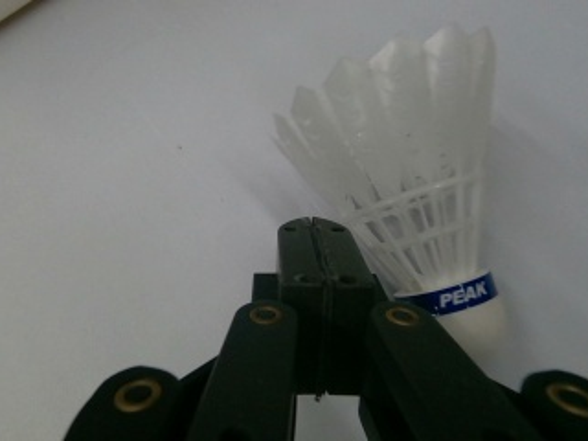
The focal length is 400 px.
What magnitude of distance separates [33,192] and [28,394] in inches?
3.08

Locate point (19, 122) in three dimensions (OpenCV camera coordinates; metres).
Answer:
(-0.125, -0.045, 0.173)

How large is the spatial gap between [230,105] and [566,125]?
122 mm

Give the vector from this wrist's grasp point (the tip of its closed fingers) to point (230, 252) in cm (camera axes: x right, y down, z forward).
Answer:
(-2.4, 0.5, 2.5)

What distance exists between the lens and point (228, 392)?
52mm

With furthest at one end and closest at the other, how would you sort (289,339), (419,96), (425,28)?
(425,28) → (419,96) → (289,339)

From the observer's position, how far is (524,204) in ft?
0.439

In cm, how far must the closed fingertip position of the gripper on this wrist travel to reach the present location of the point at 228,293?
3.5

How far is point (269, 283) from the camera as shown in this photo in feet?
0.284

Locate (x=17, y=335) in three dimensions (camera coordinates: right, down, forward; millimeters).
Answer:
(-98, 41, 135)

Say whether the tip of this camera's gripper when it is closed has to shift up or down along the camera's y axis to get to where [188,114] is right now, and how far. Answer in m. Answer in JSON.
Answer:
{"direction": "up", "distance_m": 0.050}

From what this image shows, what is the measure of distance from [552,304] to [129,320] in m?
0.132

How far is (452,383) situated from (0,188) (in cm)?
18.2

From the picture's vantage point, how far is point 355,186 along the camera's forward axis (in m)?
0.097

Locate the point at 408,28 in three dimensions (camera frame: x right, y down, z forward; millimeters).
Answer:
(47, -79, 166)

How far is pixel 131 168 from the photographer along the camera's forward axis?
15.6cm

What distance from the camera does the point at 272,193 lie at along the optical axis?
0.474ft

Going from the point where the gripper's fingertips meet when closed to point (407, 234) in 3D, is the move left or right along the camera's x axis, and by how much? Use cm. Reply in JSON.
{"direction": "right", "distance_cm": 2.3}

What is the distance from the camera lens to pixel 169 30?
7.18 inches

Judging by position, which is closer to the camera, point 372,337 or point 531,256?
point 372,337

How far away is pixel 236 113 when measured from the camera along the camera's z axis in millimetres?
160

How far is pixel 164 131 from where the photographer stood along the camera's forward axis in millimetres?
161

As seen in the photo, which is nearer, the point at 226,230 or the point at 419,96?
the point at 419,96

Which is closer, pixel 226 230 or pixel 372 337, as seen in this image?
pixel 372 337

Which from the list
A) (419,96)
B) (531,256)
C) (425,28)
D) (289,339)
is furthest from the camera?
(425,28)

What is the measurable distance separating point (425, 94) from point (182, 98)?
0.354ft

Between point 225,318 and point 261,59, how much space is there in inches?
4.27
